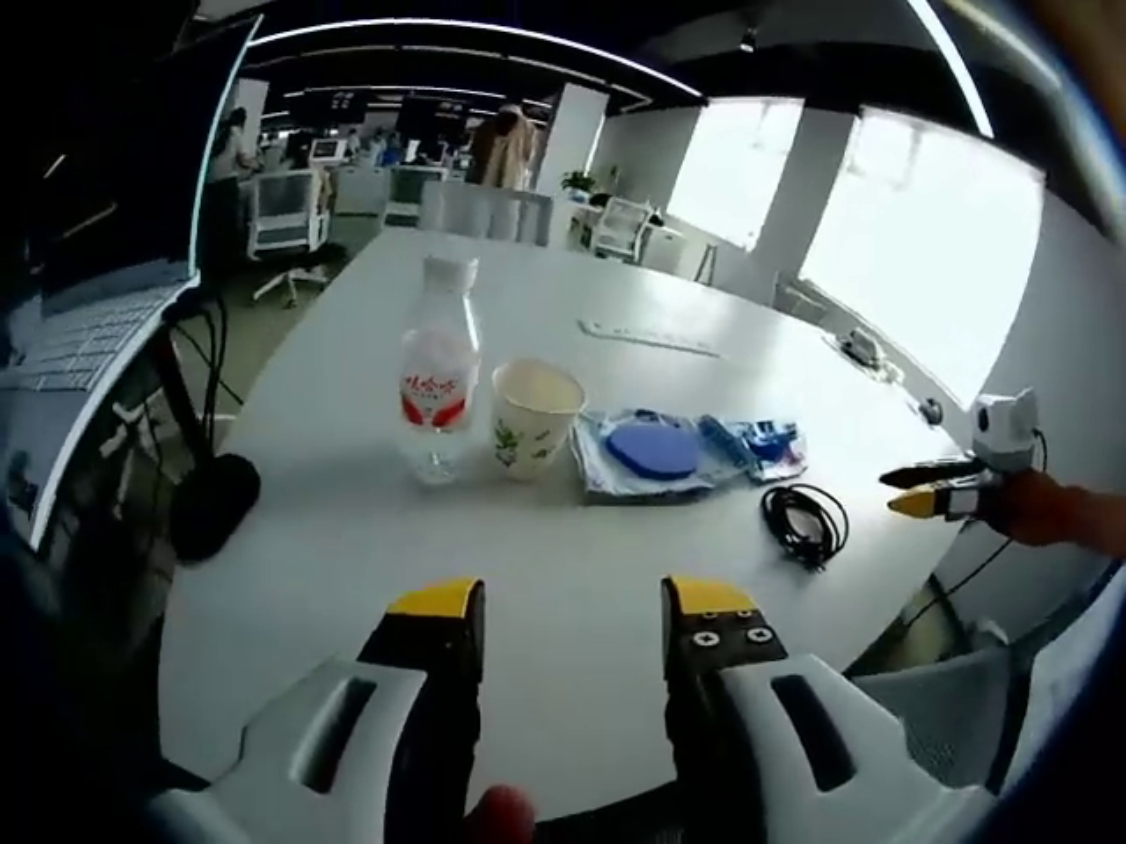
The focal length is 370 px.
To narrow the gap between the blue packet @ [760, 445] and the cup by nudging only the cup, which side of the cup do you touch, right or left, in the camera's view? Left
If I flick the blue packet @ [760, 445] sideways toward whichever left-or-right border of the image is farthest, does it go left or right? Left
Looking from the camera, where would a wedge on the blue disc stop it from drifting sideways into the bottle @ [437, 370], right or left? Left
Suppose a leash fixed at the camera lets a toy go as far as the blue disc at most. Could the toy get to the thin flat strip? No
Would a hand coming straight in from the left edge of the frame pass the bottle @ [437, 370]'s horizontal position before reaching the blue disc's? Yes
